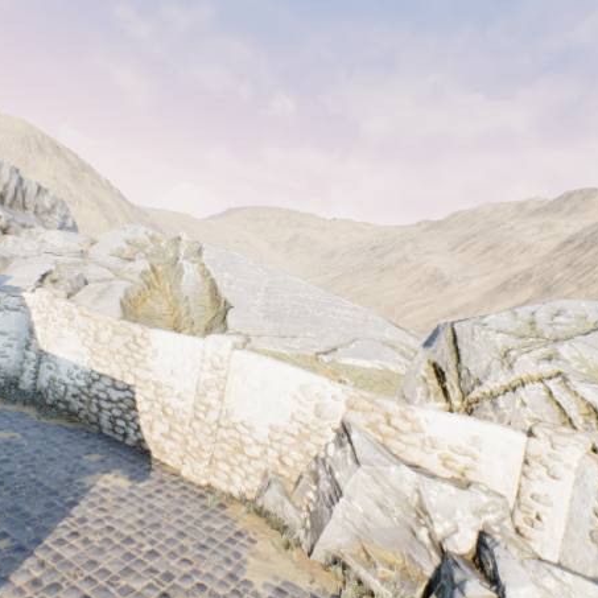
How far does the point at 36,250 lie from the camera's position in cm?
2097

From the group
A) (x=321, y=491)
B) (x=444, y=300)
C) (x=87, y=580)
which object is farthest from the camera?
(x=444, y=300)

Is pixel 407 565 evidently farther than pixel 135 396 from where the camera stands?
No

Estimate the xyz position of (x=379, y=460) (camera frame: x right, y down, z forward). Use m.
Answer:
(1.35, 2.77, 7.49)

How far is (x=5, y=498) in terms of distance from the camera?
24.2 ft

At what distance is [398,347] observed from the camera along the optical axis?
12.2m

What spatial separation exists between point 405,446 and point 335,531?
1.91 meters

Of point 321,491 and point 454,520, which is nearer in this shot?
point 454,520

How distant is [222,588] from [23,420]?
24.0 ft

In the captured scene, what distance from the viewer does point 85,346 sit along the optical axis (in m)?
11.3

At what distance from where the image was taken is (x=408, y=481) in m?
7.31

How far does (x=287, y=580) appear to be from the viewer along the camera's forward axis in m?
7.00

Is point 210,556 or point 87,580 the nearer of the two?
point 87,580

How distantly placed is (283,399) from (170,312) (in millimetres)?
8598

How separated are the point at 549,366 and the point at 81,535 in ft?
29.2

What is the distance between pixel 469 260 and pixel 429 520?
7676 cm

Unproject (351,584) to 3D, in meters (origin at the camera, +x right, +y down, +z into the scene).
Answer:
(0.83, 4.62, 7.10)

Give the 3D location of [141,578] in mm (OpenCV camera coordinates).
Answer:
(-2367, 4180, 6292)

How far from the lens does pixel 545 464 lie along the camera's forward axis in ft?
22.3

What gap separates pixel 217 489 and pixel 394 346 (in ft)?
19.9

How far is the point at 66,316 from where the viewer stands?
11640mm

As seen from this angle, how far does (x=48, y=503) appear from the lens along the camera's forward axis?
24.6 feet

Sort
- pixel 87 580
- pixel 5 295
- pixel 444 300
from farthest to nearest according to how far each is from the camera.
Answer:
pixel 444 300 → pixel 5 295 → pixel 87 580
